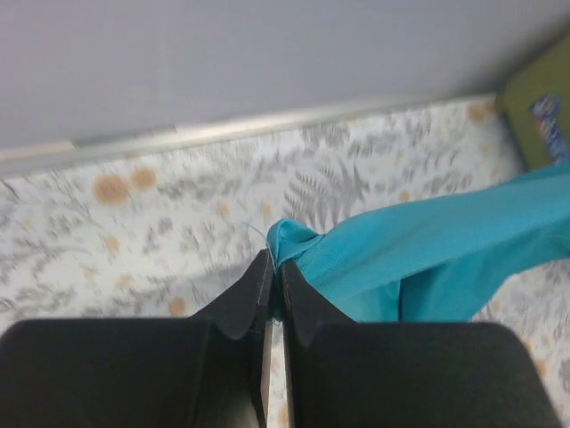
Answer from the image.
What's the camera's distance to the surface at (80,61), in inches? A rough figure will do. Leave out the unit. 12
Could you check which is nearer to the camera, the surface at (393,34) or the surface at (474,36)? surface at (393,34)
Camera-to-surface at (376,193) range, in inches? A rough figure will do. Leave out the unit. 21
